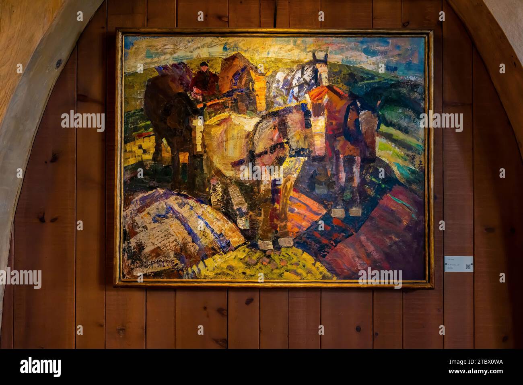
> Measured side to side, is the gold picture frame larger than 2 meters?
Nope.
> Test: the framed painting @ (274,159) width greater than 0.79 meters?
Yep.
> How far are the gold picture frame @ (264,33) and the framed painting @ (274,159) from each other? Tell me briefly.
Somewhere around 0.44 meters.
